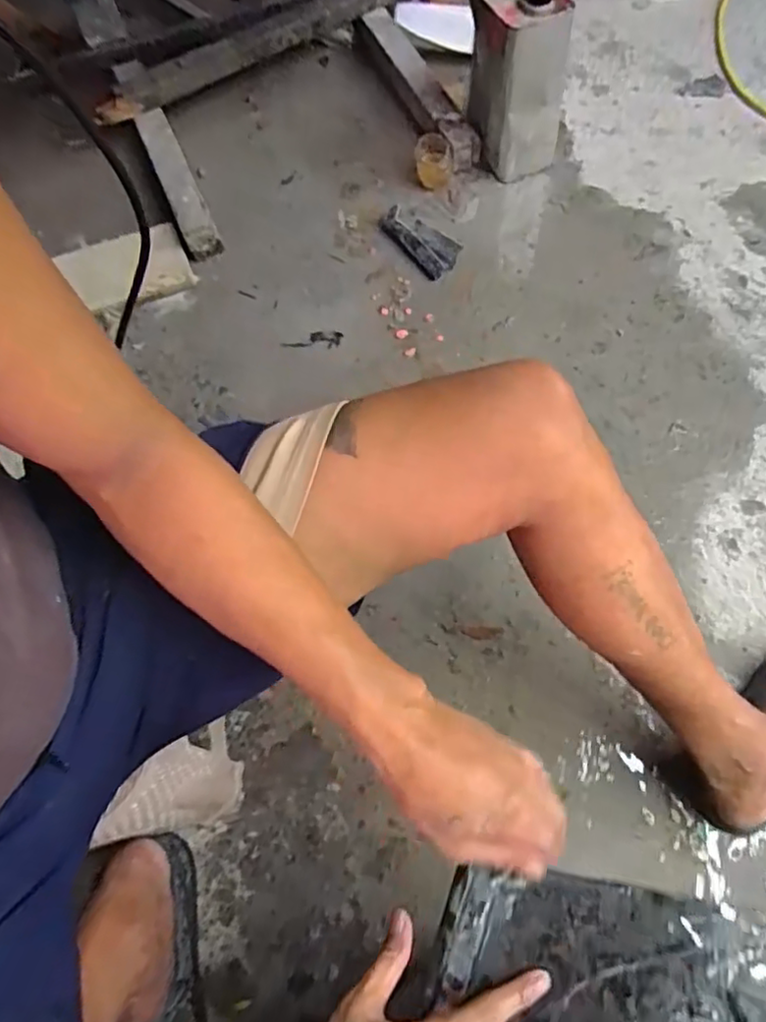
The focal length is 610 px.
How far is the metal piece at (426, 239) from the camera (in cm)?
95.6
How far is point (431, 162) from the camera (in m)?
0.977
